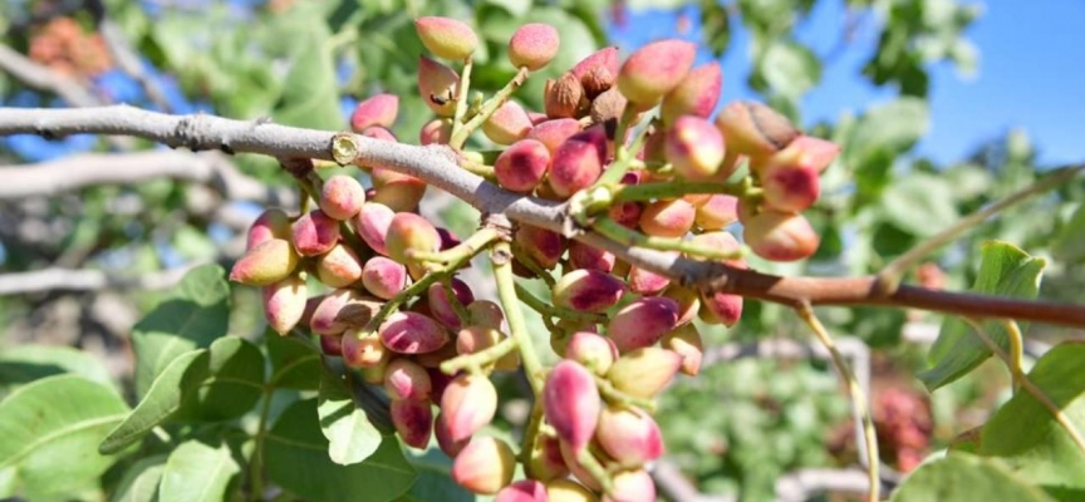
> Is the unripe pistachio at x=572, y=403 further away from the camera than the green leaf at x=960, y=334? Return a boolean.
false
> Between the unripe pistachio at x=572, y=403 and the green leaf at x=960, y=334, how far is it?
Straight line: 148 millimetres.
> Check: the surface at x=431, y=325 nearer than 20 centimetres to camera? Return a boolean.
false
